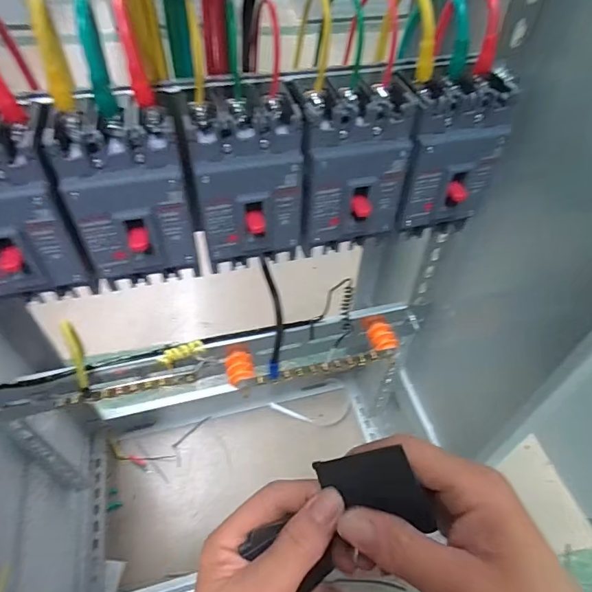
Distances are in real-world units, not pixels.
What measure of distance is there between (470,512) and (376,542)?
2.00 inches

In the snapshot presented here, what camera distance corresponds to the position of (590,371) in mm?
789

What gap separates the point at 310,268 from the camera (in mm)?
1229

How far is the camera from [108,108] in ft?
0.90

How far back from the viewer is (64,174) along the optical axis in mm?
270

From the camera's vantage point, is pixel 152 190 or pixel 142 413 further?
pixel 142 413

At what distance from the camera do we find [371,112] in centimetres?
30.8

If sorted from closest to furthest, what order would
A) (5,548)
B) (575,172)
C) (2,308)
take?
(575,172) → (5,548) → (2,308)

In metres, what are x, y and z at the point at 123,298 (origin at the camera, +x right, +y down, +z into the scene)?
(-0.442, 0.006, 1.118)

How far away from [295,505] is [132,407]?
0.76 meters

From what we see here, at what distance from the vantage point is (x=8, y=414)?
52.1 centimetres

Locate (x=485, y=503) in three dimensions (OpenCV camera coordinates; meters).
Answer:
(0.096, 0.104, 0.220)

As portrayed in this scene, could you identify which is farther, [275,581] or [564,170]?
[564,170]

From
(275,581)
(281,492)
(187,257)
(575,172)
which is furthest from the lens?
(575,172)

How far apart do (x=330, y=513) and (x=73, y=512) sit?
723 millimetres

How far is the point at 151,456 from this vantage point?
0.88m

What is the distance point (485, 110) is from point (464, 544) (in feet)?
0.94

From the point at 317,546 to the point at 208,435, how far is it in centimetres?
72.8

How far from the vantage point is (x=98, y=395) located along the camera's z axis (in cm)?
52.3

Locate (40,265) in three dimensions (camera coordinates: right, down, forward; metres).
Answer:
(-0.177, -0.021, 0.303)

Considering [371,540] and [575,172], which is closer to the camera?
[371,540]

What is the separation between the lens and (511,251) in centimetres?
55.3

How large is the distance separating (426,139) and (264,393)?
771 millimetres
